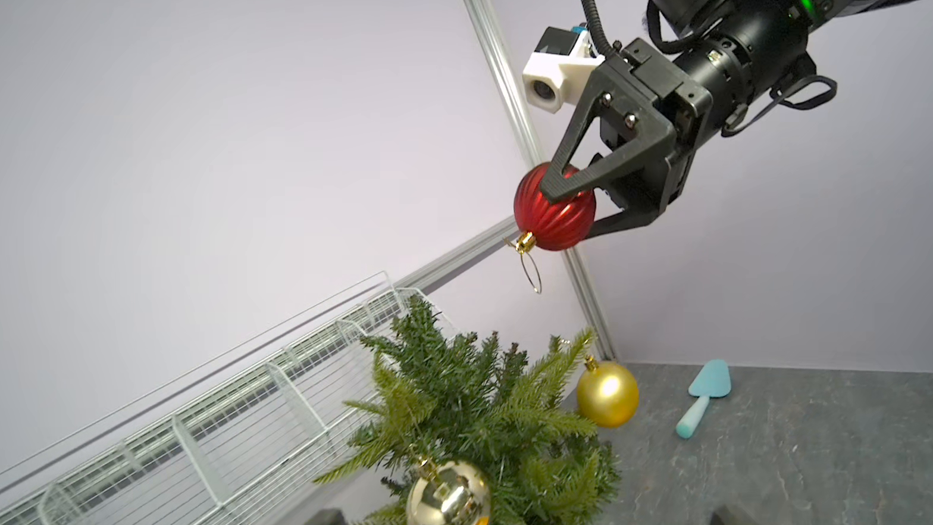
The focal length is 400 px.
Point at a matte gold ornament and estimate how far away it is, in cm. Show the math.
Pixel: (606, 386)
Opposite edges: (577, 385), (638, 404)
Size in pixels = √((638 - 577)² + (404 - 385)²) = 64 px
Actual size ≈ 5.6 cm
Depth = focal length × actual size / size in pixels = 400 × 5.6 / 64 = 35.0 cm
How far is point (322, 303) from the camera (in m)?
0.623
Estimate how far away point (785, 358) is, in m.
0.728
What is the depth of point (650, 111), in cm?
22.6
